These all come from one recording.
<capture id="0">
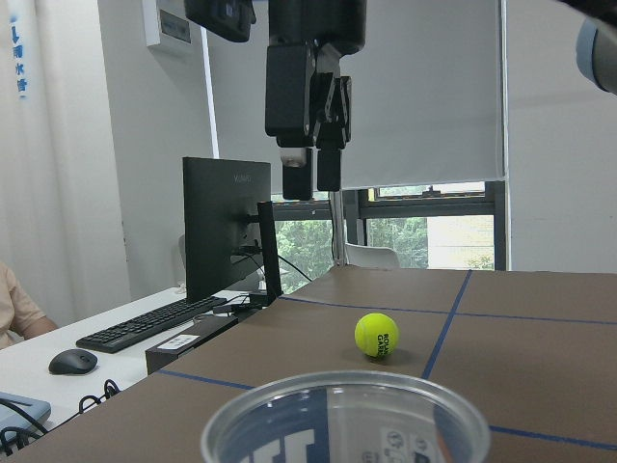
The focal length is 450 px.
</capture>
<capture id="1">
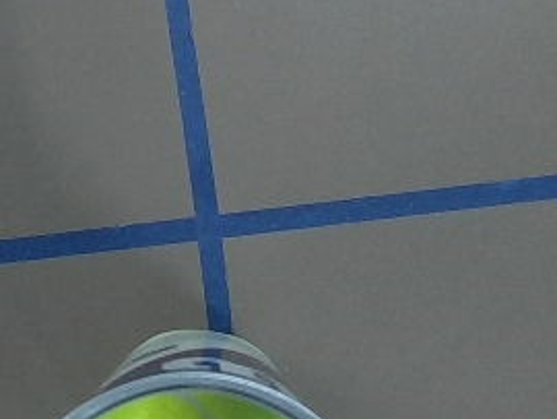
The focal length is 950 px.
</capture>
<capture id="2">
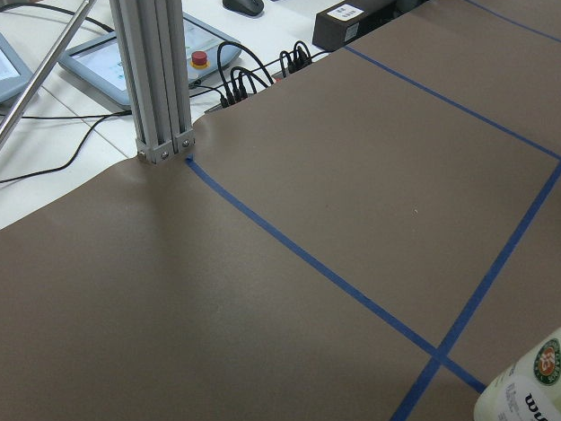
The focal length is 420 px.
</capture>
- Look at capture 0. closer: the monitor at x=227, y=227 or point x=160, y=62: the monitor at x=227, y=227
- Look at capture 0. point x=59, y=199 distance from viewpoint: 7ft
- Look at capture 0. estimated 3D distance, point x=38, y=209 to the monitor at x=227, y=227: 5ft
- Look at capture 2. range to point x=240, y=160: 2ft
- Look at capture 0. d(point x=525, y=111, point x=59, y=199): 8ft
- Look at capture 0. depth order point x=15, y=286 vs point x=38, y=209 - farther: point x=38, y=209
